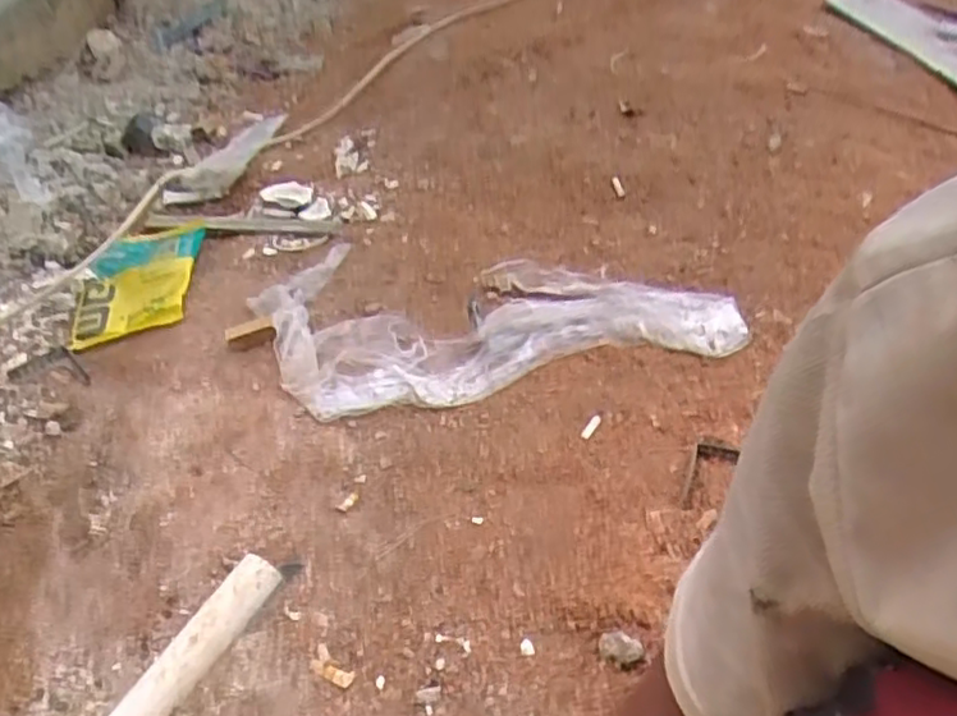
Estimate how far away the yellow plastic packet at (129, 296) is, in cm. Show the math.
Edges: (69, 347), (205, 229)
Actual size ≈ 24.9 cm
Size in pixels = √((205 − 69)² + (347 − 229)²) = 180 px
Focal length ≈ 800 px
Distance = focal length × actual size / size in pixels = 800 × 24.9 / 180 = 110.7 cm
